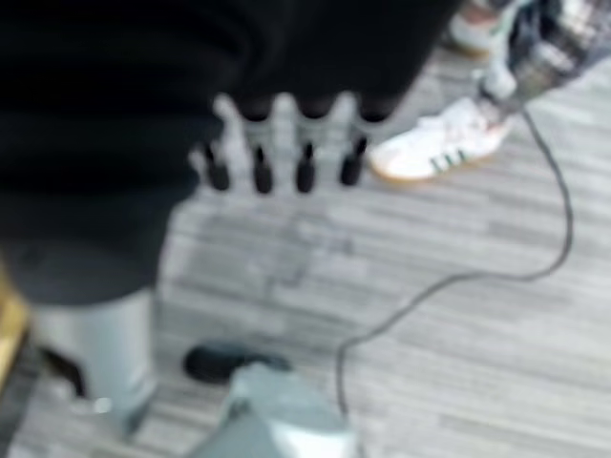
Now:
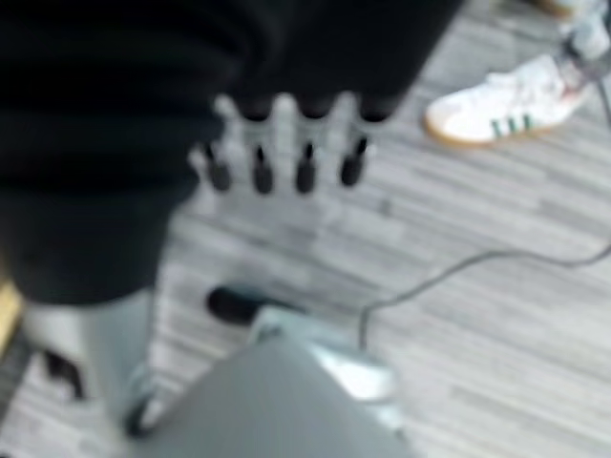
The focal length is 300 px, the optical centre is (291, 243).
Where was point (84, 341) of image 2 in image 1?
moved
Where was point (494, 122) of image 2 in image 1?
[432, 159]
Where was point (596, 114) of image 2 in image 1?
[524, 138]
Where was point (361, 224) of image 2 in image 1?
[328, 266]
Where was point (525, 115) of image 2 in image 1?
[459, 150]
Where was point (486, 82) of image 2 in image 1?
[418, 126]
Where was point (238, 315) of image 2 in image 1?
[216, 374]
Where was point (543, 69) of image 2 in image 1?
[465, 110]
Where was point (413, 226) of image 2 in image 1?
[377, 261]
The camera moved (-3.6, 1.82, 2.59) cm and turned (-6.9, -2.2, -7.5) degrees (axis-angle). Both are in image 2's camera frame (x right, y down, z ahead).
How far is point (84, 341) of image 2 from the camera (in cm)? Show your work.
Same point in image 1: it moved, so can't triangulate
Depth by eye ≈ 17.6 cm
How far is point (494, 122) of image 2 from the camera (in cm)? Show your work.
Same point in image 1: (432, 159)
Lens distortion: small
Without the rotation = (432, 159) rotated by (6.9, 2.2, 7.5) degrees = (465, 138)
Shift in x = 465 - 494 = -29 px
Pixels from centre = 465 - 291 = 174 px
Depth = (focal length * move right - pixels from centre * move ahead) / shift = (300 * (-3.6) - 174 * 2.59) / (-29) = (-1080 - 450.66) / (-29) = -1530.66 / (-29) = 52.8 cm
